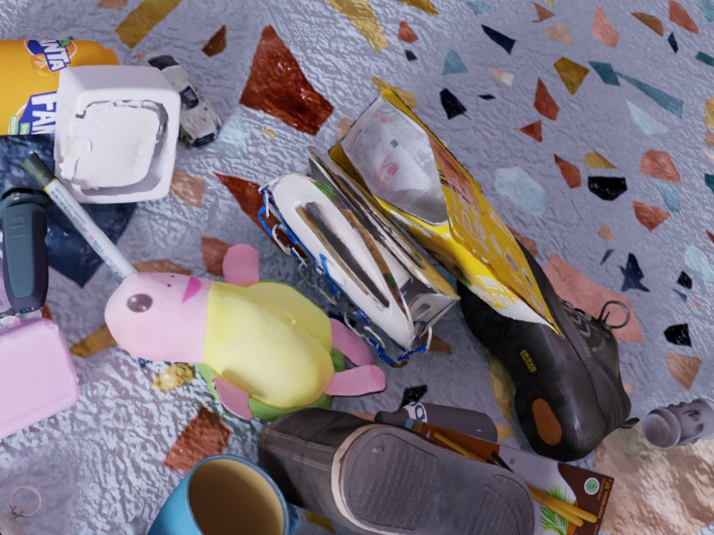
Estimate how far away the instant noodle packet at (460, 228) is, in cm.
78.4
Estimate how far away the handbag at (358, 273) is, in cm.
77.6
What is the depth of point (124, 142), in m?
0.742
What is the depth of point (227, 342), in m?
0.719
